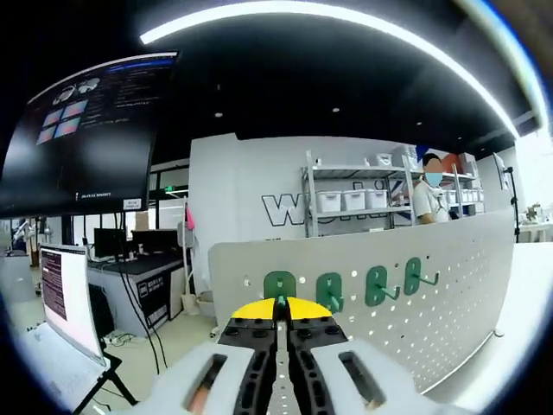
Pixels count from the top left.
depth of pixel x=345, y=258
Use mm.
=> Maybe 161mm.
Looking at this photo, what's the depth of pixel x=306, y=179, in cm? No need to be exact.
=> Estimated at 261cm.
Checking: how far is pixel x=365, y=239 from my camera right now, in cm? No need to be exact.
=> Roughly 16cm from the viewpoint.
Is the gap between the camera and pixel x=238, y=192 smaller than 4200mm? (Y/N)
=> Y
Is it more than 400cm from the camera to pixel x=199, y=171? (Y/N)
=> N
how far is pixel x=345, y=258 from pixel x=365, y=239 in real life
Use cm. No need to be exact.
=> Close to 3cm.
